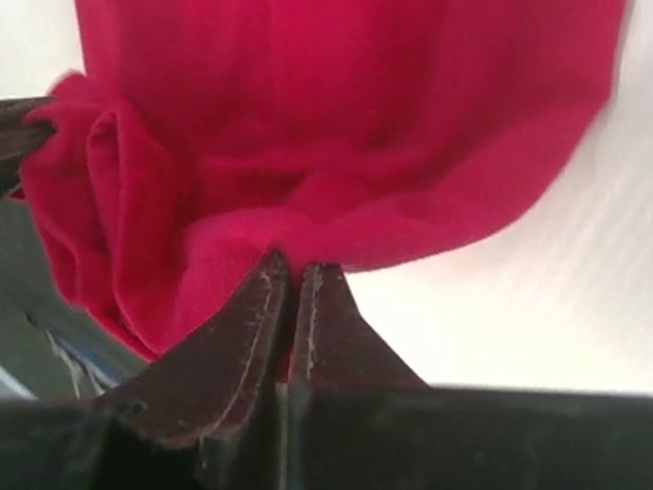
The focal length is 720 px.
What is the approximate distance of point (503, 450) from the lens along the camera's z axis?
0.033 metres

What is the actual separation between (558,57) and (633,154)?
0.032m

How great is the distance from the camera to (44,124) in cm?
20.6

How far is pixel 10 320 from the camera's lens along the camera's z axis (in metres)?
0.386

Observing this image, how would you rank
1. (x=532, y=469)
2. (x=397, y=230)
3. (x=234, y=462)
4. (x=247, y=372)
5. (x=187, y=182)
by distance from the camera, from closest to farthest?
(x=532, y=469) → (x=234, y=462) → (x=247, y=372) → (x=397, y=230) → (x=187, y=182)

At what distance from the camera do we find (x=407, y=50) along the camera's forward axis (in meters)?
0.202

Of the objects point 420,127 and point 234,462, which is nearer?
point 234,462

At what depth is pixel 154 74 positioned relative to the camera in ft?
0.825

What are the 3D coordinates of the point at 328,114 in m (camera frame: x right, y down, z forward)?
(0.001, -0.040, 0.217)

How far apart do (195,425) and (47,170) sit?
0.516ft

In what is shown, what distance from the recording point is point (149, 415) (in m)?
0.071

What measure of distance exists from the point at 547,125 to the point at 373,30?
0.183ft

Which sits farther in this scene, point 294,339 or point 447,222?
point 447,222

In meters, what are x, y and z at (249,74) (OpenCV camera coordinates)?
(-0.026, -0.056, 0.231)

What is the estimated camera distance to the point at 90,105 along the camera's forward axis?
21.4 cm

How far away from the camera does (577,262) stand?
0.676ft

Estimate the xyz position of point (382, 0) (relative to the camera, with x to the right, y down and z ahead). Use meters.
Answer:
(0.016, -0.069, 0.198)

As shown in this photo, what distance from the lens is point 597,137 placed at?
0.190 metres

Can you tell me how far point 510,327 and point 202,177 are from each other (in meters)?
0.107

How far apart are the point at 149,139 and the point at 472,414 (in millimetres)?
186

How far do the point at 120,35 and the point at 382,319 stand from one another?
0.455 feet

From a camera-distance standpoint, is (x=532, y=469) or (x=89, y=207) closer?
(x=532, y=469)

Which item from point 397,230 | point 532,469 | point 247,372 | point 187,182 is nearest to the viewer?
point 532,469
